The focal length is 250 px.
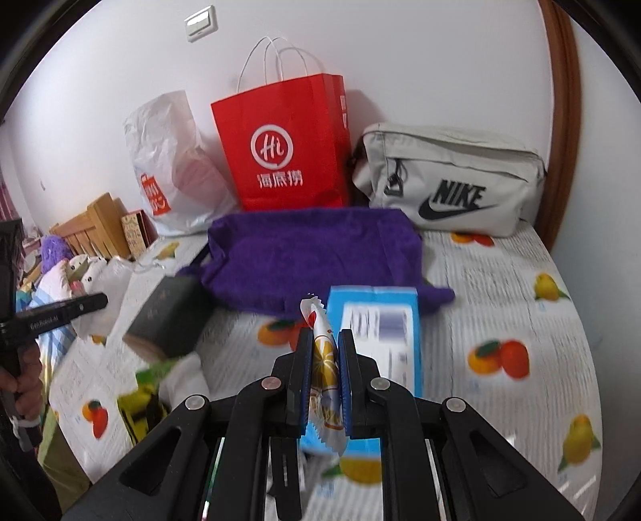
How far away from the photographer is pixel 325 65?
36.8 centimetres

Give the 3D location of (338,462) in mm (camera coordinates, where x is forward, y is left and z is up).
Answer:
(171, -11, -168)

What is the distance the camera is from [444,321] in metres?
0.267

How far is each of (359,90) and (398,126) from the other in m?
0.145

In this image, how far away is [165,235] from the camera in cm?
53.4

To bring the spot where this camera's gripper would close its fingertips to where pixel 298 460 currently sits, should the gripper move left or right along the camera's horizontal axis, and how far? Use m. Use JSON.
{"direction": "left", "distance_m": 0.024}

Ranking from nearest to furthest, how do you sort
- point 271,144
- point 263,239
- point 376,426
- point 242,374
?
1. point 376,426
2. point 242,374
3. point 271,144
4. point 263,239

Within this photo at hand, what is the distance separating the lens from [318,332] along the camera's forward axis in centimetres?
11.4

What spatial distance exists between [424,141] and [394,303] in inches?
11.05

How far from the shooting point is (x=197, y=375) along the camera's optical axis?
0.196 metres

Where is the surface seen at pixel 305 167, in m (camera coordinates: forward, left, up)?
(0.406, 0.037, 0.185)

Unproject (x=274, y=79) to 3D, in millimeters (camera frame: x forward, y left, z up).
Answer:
(401, 110, 414)

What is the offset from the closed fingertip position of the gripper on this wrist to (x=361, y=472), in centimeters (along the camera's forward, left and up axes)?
(3.1, -3.0, -13.7)

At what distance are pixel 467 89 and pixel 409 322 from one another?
18.72 inches

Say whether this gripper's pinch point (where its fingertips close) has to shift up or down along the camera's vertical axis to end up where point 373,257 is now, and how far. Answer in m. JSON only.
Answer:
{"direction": "up", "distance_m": 0.058}

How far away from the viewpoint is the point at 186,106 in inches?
13.81

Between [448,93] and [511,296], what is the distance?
1.305ft

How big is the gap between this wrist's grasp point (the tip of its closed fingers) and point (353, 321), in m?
0.091

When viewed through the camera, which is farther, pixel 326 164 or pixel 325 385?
pixel 326 164

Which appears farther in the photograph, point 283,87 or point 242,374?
point 283,87

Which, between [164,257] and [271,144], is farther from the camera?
[164,257]

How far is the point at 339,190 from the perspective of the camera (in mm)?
427

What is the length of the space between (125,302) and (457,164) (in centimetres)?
65.2

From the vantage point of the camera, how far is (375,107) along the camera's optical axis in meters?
0.411

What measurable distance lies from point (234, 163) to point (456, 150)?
16.22 inches

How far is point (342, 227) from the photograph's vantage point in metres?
0.423

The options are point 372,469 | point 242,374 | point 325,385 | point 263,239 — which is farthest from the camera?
point 263,239
